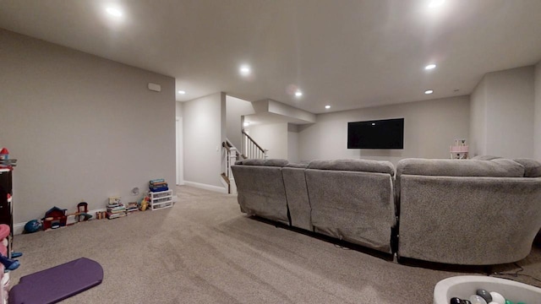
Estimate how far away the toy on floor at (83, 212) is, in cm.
286.7
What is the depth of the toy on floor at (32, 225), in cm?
245.1
